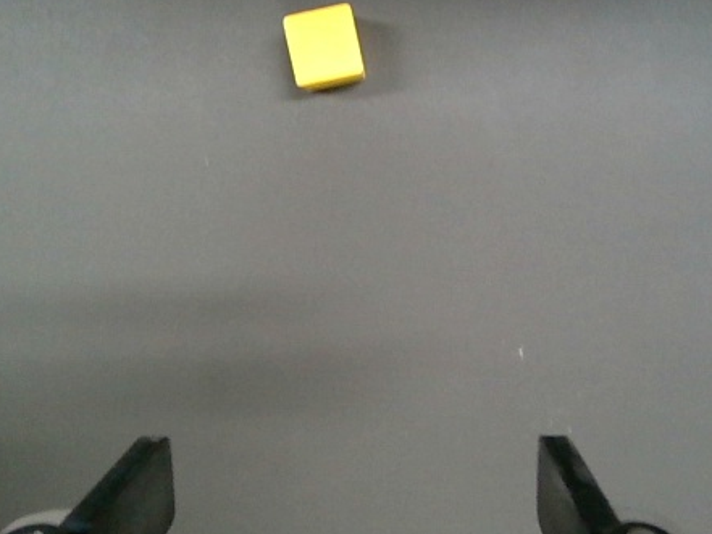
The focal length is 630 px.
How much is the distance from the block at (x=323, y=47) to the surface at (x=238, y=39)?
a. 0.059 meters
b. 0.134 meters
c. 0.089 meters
c. 0.089 meters

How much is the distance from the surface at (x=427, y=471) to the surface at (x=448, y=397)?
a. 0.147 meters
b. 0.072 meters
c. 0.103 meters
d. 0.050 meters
b. 0.072 meters

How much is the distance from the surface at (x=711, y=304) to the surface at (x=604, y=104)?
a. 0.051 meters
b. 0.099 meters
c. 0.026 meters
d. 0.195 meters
d. 0.195 meters

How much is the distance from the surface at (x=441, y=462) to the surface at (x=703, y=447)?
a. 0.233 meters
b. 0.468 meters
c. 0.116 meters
a. 0.233 meters

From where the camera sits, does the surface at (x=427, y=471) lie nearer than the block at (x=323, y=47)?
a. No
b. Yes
a. No

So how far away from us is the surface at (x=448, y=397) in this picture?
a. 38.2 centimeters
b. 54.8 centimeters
b. 54.8 centimeters

